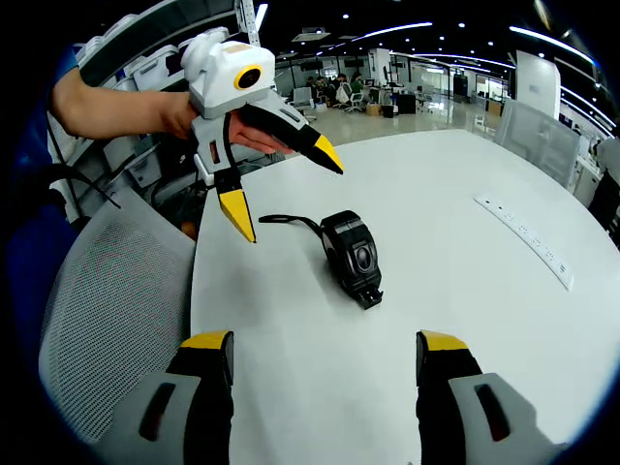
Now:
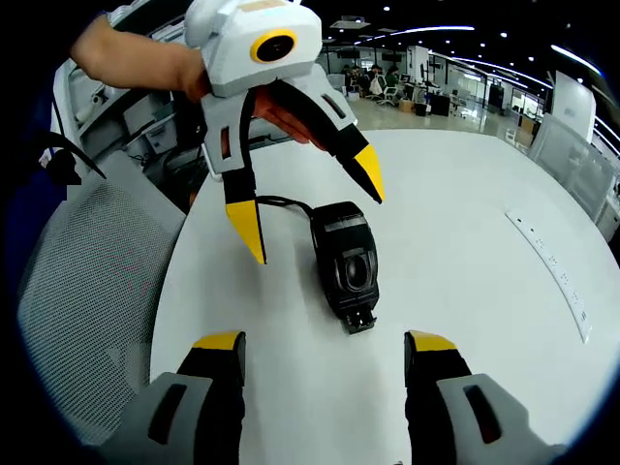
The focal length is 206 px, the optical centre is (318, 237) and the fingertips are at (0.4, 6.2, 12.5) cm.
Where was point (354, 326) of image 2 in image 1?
[367, 302]
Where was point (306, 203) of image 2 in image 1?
[307, 218]
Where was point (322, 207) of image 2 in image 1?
[328, 217]
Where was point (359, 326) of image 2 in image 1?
[371, 301]
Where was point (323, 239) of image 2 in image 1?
[334, 238]
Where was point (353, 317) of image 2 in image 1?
[365, 295]
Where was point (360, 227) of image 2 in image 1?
[360, 227]
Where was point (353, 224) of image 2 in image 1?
[354, 226]
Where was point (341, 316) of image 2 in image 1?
[355, 297]
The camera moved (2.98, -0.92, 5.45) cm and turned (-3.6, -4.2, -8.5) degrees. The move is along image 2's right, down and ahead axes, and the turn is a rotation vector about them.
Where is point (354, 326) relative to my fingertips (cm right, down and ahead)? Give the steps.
Match in image 1: (367, 302)
Lens distortion: too large to triangulate
Depth: about 16.3 cm
Right of the camera: about 3.1 cm
Down from the camera: about 7.7 cm
Offset = (right, down, depth) - fingertips = (3.1, 7.7, 16.3) - (0.4, 6.2, 12.5) = (2.7, 1.5, 3.8) cm
Between the fingers? no
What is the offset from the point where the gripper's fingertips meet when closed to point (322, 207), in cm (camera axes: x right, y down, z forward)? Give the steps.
Match in image 1: (328, 217)
Lens distortion: small
Corrected for the turn = (328, 217) rotated by (3.6, 4.2, 8.5) degrees = (347, 207)
Shift in x = 347 - 322 = 25 px
Pixels from centre = 347 - 318 = 29 px
Depth = (focal length * move right - pixels from centre * move ahead) / shift = (206 * 2.98 - 29 * 5.45) / 25 = (613.88 - 158.05) / 25 = 455.83 / 25 = 18.2 cm
Right of the camera = (x - centre x) * depth / focal length = (322 - 318) * 18.2 / 206 = 0.4 cm
Down from the camera = (y - centre y) * depth / focal length = (207 - 237) * 18.2 / 206 = -2.7 cm
Offset = (right, down, depth) - fingertips = (0.4, -2.7, 18.2) - (0.4, 6.2, 12.5) = (0.0, -8.9, 5.7) cm
Between the fingers? no
